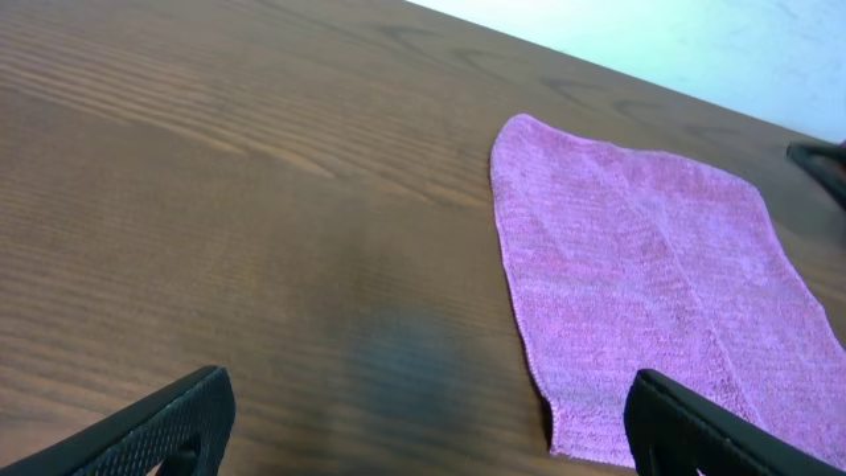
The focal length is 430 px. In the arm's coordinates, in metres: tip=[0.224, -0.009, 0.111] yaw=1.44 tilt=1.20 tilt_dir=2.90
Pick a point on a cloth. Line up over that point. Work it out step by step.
Cloth: pixel (656, 284)
Going straight down, the gripper lands: below the picture
Offset right in the picture ≈ 0.212 m
Offset up in the picture ≈ 0.151 m
Picture right, in the arm's axes = (cos(yaw), sin(yaw)) = (cos(1.44), sin(1.44)) = (0.130, 0.991)
Picture up, in the arm's axes = (-sin(yaw), cos(yaw)) = (-0.991, 0.130)
Move = offset right × picture right + offset up × picture up = 0.212 × (0.130, 0.991) + 0.151 × (-0.991, 0.130) = (-0.122, 0.230) m
Target = tip + move = (0.224, -0.009) + (-0.122, 0.230) = (0.102, 0.221) m
Length of the move = √((-0.122)² + 0.230²) = 0.260 m
Lined up before the move (within 0.02 m)? 0.260 ≥ 0.02, so no
